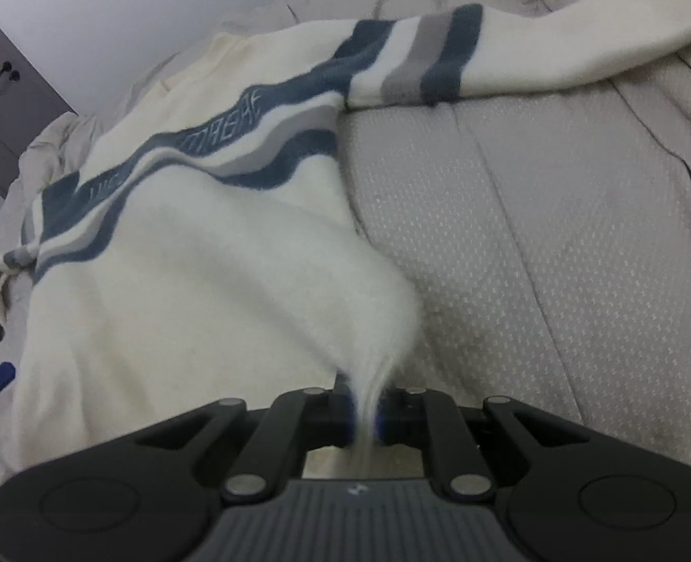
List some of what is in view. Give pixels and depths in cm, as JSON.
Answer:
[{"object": "grey quilted bedspread", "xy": [560, 247], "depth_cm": 21.1}]

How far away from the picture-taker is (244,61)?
0.480 meters

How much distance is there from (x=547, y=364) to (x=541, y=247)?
0.075 meters

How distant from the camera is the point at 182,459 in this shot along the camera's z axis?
6.2cm

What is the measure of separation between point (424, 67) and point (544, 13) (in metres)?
0.207

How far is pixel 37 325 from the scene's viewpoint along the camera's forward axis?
13.23 inches

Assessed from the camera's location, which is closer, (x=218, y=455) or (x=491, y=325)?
(x=218, y=455)

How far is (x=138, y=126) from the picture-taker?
0.517m

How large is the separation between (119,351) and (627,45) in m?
0.503

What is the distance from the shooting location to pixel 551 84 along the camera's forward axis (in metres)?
0.270

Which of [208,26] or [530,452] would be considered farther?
[208,26]

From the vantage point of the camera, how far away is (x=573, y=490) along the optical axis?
4.9 centimetres

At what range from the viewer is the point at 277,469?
0.206 ft

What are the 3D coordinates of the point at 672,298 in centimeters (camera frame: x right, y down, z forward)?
(19.2, 0.9, 16.5)

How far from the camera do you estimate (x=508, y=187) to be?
248 mm

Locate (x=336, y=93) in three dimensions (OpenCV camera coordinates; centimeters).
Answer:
(-0.9, -17.5, 32.9)

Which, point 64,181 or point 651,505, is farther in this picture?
point 64,181

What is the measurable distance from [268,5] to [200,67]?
0.771 feet
